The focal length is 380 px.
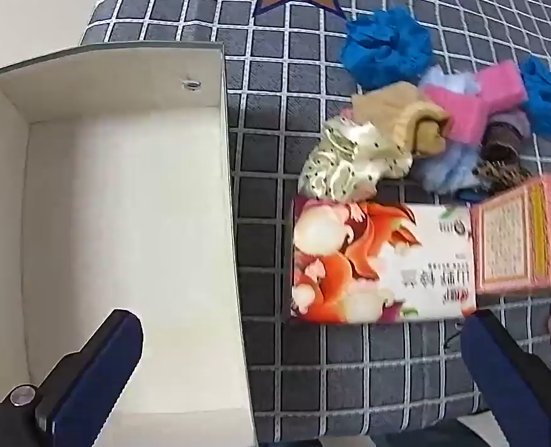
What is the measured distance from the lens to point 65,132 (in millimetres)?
321

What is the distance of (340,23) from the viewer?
38.7cm

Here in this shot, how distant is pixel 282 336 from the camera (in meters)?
0.32

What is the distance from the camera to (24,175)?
12.12 inches

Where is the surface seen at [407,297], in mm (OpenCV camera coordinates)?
(97, 56, 268)

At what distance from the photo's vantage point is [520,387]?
0.222 feet

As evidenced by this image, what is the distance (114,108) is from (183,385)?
0.26 m

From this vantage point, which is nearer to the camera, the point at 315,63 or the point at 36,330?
the point at 36,330

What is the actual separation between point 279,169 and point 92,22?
276 millimetres

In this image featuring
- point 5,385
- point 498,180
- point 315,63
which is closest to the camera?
point 5,385

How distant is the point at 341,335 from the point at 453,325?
0.11 m

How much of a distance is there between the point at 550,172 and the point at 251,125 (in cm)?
36.3

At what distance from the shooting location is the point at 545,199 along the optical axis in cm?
20.6

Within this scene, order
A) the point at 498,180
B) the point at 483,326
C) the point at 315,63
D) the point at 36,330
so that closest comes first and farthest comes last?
the point at 483,326 < the point at 36,330 < the point at 498,180 < the point at 315,63

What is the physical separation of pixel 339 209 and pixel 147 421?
23.1 centimetres

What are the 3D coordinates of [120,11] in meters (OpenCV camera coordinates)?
(-0.178, -0.233, 0.353)

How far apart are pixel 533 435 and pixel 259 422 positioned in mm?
279

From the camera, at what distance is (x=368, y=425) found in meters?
0.30

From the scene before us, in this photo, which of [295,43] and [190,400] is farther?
[295,43]

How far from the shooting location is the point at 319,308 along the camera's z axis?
0.26 metres

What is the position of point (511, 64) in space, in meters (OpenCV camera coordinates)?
(0.245, -0.164, 0.317)

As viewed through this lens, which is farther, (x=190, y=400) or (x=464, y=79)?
(x=464, y=79)

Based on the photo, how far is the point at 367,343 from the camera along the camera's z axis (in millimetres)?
321
